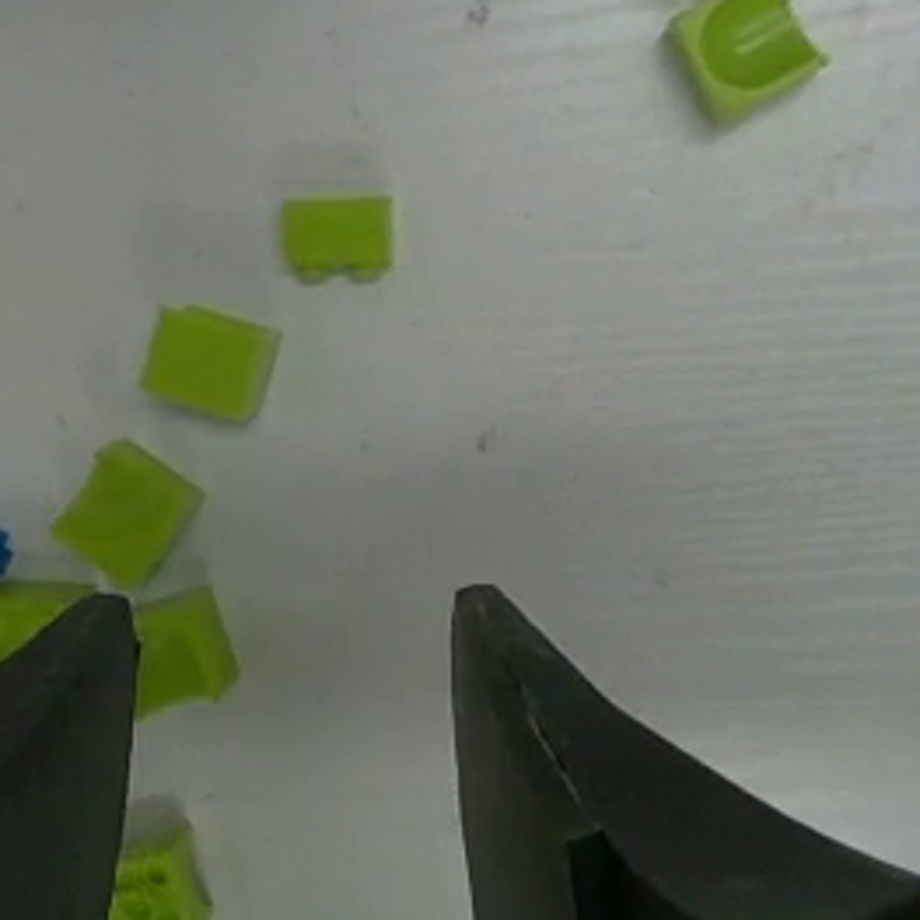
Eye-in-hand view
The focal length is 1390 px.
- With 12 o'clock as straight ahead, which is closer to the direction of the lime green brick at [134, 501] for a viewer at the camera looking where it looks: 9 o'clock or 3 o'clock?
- 9 o'clock
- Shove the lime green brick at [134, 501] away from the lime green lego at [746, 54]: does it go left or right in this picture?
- left
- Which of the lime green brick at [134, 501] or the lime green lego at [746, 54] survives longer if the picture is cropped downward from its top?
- the lime green brick
